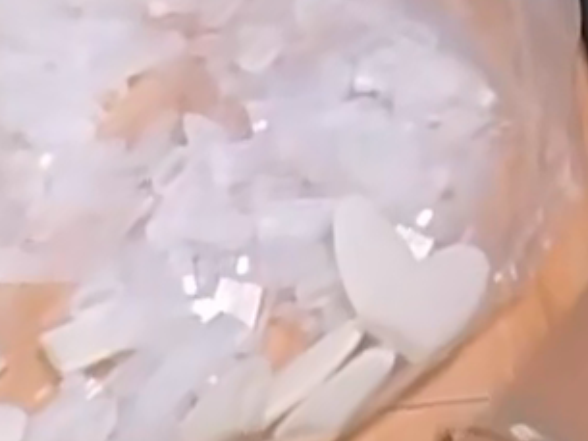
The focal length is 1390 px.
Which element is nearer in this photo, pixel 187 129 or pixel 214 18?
pixel 187 129

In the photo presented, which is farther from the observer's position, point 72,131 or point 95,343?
point 72,131

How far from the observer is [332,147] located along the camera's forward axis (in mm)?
461

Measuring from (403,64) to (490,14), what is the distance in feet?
0.112

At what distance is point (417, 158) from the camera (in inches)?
17.81

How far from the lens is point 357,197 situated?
43.7 cm

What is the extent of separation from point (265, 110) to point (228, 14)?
58 millimetres

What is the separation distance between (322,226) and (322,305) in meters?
0.030

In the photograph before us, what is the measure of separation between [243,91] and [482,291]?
0.430ft

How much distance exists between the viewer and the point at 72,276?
44.6 cm

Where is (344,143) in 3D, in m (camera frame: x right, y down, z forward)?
(0.017, -0.025, 0.460)

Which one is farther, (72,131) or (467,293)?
(72,131)

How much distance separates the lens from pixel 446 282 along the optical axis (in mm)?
413

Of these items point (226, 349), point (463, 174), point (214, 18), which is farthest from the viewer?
point (214, 18)

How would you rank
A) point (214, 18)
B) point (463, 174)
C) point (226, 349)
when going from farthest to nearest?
1. point (214, 18)
2. point (463, 174)
3. point (226, 349)

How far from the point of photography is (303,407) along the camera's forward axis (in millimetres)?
385

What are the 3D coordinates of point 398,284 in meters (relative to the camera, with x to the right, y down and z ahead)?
(0.031, 0.019, 0.412)

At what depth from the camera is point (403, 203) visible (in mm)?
442

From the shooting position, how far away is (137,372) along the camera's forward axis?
40.8 cm

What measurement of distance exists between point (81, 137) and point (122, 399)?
0.114 m

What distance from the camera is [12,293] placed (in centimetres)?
44.6

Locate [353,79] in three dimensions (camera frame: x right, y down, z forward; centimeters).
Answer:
(2.1, -4.9, 48.5)

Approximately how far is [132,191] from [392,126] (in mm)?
89
